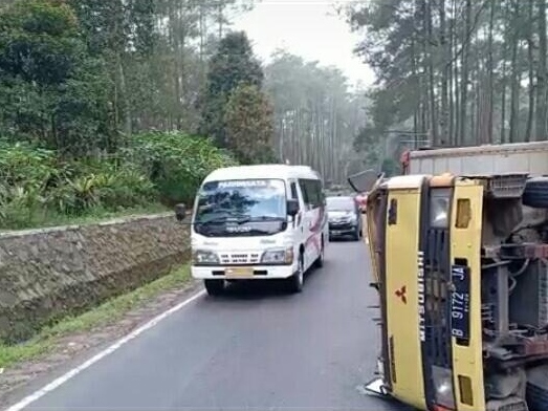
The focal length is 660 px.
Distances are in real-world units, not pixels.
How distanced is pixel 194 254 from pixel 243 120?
960 inches

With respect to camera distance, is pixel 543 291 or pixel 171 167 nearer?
pixel 543 291

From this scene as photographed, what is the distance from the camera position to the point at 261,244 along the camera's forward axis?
10354mm

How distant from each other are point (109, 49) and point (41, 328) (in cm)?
1426

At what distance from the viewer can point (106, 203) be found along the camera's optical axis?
1626 cm

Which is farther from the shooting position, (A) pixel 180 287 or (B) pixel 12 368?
(A) pixel 180 287

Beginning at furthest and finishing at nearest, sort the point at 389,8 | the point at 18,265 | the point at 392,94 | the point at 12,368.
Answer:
the point at 392,94
the point at 389,8
the point at 18,265
the point at 12,368

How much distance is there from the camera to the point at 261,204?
431 inches

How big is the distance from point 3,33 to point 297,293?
10.8 m

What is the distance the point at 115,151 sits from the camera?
20262 millimetres

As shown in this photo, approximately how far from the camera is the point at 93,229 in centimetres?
1259

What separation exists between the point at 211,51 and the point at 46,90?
2546 centimetres

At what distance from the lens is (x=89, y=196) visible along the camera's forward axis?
49.7 ft

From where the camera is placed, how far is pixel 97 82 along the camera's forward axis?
18.3m

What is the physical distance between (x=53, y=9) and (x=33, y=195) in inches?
276

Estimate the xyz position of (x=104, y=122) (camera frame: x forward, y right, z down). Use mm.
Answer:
(19091, -4924, -2417)

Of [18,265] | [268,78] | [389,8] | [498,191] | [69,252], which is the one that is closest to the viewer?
[498,191]

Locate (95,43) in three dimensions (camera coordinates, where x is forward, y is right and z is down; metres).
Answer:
(20.93, -5.66, -5.15)

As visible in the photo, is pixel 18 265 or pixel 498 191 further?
pixel 18 265

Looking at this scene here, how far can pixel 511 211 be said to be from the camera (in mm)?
3929

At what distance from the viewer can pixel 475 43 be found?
40236 mm

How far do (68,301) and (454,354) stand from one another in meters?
7.73

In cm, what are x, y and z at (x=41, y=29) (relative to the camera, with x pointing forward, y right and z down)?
(1721, -608, -459)
